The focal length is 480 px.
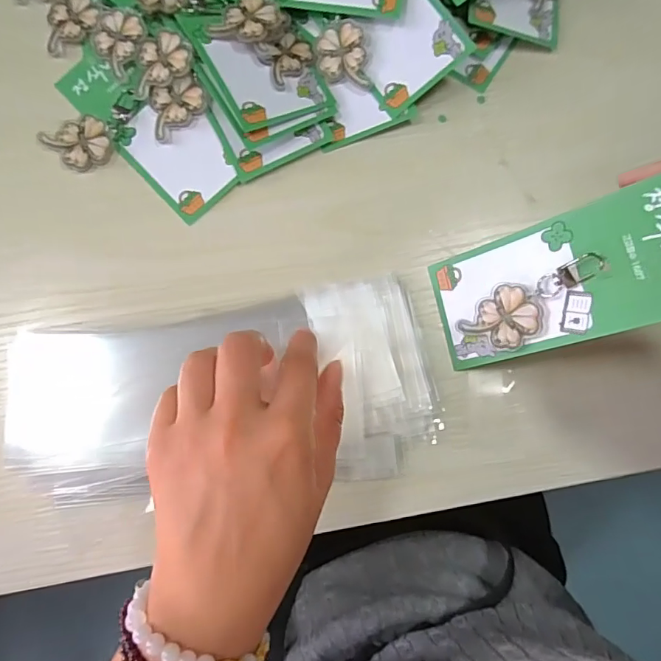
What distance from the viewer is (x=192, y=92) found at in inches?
11.58

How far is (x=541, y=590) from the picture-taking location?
39.2cm

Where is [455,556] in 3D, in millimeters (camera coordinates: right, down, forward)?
(102, 185, 389)

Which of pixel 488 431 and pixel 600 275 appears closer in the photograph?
pixel 600 275

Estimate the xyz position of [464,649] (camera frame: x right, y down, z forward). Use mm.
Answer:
(72, 171, 254)

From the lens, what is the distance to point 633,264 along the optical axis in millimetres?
224

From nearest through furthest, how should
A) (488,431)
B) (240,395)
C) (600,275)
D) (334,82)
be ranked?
(240,395)
(600,275)
(488,431)
(334,82)

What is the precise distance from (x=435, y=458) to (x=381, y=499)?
0.04m

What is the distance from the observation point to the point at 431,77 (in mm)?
297

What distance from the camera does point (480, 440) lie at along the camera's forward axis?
0.28m

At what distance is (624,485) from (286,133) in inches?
34.88

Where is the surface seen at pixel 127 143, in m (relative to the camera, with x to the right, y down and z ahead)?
(-0.127, -0.117, 0.296)

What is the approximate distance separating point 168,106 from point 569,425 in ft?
1.02

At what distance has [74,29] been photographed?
30.6cm

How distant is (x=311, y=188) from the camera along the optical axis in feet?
0.97

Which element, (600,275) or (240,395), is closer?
(240,395)

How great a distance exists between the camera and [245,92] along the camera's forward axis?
0.29 meters

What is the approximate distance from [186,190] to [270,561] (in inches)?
8.49

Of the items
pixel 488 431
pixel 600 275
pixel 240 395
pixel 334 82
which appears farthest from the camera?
pixel 334 82

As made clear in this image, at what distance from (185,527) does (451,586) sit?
0.25 meters

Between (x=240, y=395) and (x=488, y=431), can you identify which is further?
(x=488, y=431)

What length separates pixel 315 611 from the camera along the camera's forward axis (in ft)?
1.18

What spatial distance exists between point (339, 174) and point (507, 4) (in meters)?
0.16
